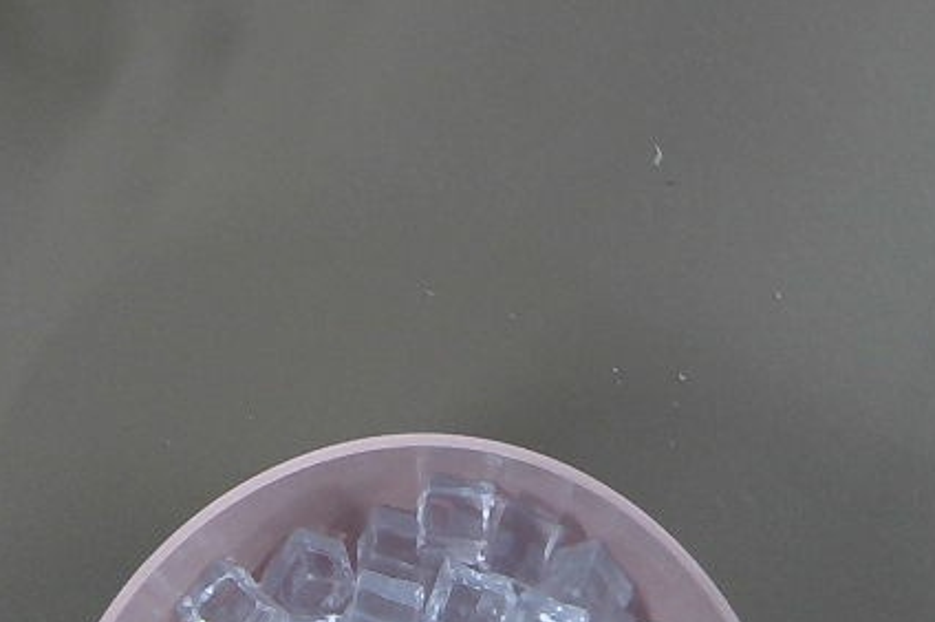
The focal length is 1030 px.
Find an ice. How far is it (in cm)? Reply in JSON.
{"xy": [307, 576], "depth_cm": 32.4}
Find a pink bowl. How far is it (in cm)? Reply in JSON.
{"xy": [323, 488], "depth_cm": 31.4}
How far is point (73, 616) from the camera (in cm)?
35.9
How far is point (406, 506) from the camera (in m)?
0.329
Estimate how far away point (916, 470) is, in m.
0.382
